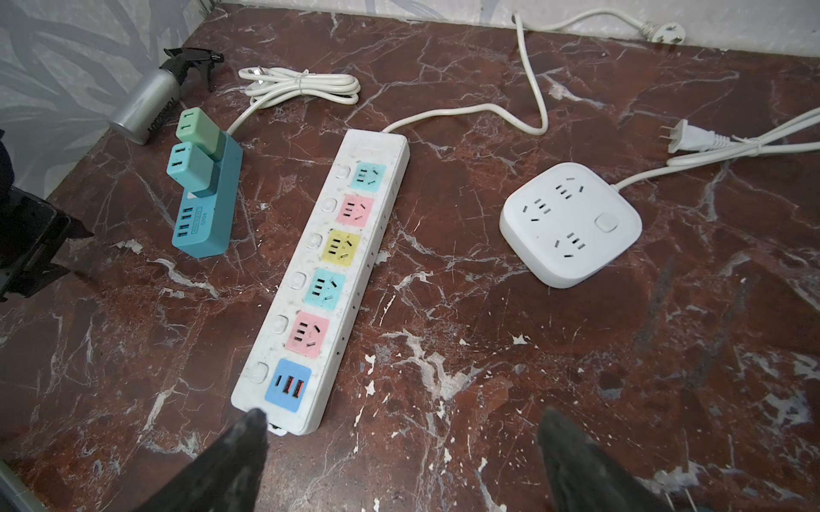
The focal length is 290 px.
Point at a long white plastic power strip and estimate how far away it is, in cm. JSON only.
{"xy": [291, 365], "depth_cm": 25.9}
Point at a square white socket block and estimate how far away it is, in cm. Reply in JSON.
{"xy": [570, 222], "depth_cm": 26.4}
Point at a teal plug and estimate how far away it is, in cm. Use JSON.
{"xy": [192, 167], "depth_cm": 32.0}
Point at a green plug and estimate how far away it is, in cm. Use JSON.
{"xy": [197, 130], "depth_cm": 33.6}
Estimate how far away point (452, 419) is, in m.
0.25
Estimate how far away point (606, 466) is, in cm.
6.7
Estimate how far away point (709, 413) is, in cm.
22.2
